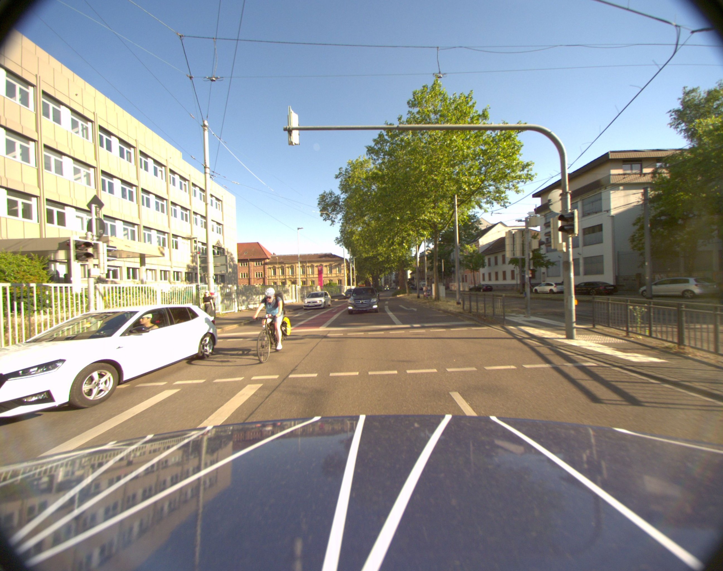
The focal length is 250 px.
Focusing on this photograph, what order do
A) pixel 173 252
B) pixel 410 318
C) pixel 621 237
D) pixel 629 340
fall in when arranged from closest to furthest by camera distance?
pixel 629 340 → pixel 410 318 → pixel 621 237 → pixel 173 252

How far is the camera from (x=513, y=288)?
46948mm

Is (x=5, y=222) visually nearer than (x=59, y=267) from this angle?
Yes

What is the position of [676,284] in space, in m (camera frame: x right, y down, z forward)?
(23.38, -0.28, 18.92)

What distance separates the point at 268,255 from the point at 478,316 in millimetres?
75874

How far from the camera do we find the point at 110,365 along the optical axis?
3.98m

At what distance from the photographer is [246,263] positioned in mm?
78024

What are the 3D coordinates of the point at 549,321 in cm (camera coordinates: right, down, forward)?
(728, 129, 990)

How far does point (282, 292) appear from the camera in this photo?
2611 centimetres

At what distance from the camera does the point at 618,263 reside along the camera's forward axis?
94.5 feet

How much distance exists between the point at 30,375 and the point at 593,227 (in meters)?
45.8

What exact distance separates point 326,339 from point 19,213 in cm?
2946

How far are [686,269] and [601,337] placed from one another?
31088 millimetres

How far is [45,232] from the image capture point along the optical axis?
21359 millimetres

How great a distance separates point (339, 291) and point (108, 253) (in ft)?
133

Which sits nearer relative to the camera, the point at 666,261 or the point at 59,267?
the point at 59,267

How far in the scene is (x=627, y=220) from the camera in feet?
94.7

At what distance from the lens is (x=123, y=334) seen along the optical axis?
174 inches

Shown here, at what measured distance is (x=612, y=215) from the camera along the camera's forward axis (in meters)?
28.5

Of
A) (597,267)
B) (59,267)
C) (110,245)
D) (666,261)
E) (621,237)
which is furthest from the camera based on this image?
(597,267)

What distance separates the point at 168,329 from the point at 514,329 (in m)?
9.60

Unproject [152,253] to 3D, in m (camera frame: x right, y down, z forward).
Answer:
(-16.78, -2.80, 20.22)

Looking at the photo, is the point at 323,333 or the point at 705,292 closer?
the point at 323,333
